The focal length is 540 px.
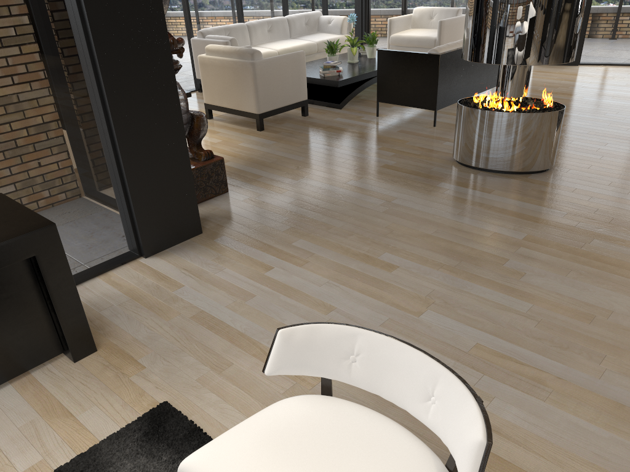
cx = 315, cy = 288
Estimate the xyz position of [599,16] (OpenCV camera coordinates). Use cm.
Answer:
(428, -408, 816)

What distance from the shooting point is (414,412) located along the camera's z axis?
1.69 metres

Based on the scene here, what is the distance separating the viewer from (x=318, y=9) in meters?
9.54

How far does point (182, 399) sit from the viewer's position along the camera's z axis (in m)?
2.51

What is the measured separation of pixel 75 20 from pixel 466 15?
9.88 ft

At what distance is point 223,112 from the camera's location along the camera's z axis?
6.50 metres

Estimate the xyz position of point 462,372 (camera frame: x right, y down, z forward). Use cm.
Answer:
(70, 40, 258)

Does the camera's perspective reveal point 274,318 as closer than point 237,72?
Yes

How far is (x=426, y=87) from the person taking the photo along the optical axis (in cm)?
590

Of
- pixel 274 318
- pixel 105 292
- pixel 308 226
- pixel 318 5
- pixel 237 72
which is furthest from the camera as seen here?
pixel 318 5

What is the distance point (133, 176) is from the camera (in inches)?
135

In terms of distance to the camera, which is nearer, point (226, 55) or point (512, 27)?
point (512, 27)

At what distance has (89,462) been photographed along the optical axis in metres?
2.21

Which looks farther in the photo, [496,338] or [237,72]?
[237,72]

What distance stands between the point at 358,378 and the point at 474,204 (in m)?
2.80

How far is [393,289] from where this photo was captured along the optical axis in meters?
3.24

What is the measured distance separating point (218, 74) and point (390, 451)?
5.65m

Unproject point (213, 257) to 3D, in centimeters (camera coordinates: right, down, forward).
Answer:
(-69, -21, 368)

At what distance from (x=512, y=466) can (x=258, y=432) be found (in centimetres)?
105

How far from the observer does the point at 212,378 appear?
263 cm

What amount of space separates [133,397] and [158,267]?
1.26m

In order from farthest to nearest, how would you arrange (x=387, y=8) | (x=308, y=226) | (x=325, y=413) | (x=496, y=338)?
(x=387, y=8)
(x=308, y=226)
(x=496, y=338)
(x=325, y=413)

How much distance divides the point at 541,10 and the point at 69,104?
3.36 meters
